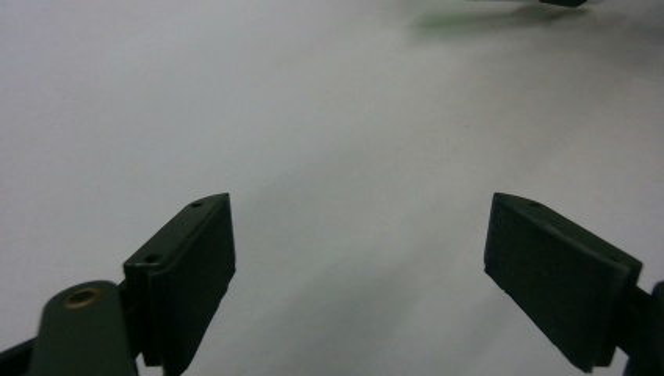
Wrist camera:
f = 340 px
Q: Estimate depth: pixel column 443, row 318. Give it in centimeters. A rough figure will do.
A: The depth is 13 centimeters.
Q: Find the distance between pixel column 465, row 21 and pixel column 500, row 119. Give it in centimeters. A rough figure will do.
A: I get 9 centimeters.
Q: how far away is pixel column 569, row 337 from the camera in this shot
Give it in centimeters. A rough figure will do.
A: The camera is 7 centimeters from pixel column 569, row 337.
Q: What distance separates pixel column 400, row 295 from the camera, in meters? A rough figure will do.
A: 0.14 meters or so.
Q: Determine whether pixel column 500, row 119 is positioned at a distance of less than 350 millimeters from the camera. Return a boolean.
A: True
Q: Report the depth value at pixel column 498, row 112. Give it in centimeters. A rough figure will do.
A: The camera is 19 centimeters from pixel column 498, row 112.
